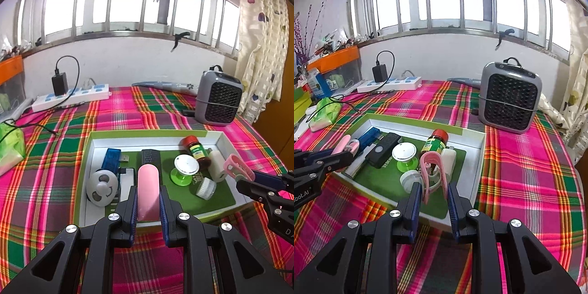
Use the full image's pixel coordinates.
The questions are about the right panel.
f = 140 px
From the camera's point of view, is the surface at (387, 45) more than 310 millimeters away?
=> Yes
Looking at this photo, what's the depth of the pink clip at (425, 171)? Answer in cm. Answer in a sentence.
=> The camera is separated from the pink clip at (425, 171) by 12 centimeters.
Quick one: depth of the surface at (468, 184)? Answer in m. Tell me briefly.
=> The depth of the surface at (468, 184) is 0.18 meters.
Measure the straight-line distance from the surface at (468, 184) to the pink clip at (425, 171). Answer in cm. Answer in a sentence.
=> Taking depth into account, the surface at (468, 184) and the pink clip at (425, 171) are 9 centimeters apart.
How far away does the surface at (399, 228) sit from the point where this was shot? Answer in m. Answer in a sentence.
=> The camera sees the surface at (399, 228) at a depth of 0.07 meters.
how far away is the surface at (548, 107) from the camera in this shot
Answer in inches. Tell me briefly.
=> The depth of the surface at (548, 107) is 13 inches.
